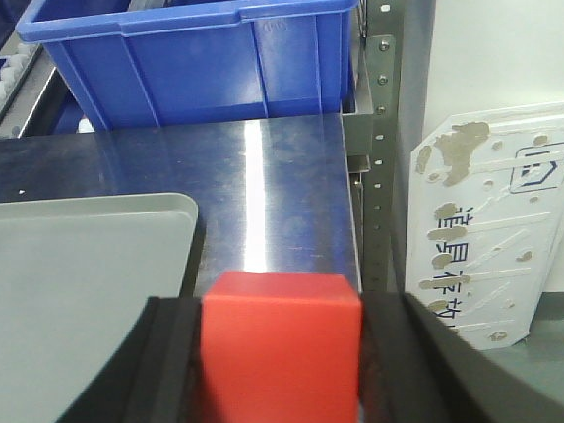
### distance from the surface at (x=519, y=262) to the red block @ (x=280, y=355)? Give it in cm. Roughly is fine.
106 cm

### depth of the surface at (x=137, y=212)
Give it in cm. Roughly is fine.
47 cm

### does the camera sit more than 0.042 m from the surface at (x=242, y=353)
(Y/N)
Y

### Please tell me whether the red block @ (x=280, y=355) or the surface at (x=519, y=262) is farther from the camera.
the surface at (x=519, y=262)

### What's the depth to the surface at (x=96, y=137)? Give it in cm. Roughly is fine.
59 cm

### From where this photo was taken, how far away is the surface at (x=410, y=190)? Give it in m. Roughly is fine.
0.89 m

